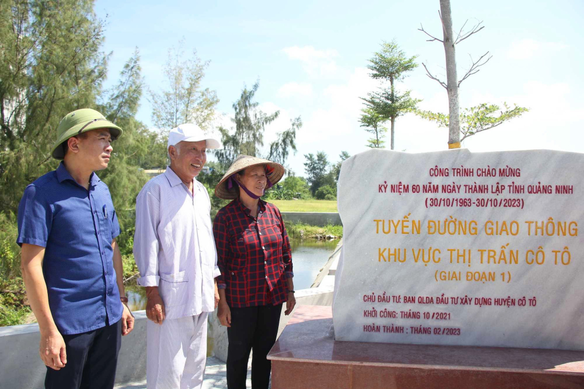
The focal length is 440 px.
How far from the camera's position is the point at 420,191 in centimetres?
238

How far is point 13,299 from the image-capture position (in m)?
6.80

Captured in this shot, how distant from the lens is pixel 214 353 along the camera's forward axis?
146 inches

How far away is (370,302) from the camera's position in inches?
95.1

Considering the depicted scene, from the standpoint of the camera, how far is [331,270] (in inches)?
251

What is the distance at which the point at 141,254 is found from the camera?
2109mm

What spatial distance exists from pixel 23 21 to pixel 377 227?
30.1 feet

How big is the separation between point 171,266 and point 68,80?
839 cm

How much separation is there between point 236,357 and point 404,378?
36.2 inches

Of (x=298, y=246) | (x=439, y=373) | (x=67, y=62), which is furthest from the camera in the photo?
(x=298, y=246)

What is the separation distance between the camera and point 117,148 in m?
10.5

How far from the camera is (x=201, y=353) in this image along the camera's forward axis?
2297mm

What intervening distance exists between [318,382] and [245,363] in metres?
0.54

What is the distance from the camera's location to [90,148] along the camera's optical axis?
1952 mm

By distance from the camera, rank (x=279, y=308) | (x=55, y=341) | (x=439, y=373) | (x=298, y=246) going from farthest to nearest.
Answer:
1. (x=298, y=246)
2. (x=279, y=308)
3. (x=439, y=373)
4. (x=55, y=341)

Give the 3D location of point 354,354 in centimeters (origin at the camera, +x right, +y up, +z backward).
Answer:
(31, -81, -220)

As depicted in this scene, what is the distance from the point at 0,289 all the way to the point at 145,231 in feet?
20.1

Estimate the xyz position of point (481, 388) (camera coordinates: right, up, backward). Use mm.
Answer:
(885, -906, -2043)

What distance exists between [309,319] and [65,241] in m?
1.55

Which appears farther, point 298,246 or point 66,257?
point 298,246

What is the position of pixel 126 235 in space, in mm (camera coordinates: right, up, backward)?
(-4799, -1181, -12648)

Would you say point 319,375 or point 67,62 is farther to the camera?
point 67,62

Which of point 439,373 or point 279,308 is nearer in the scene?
point 439,373
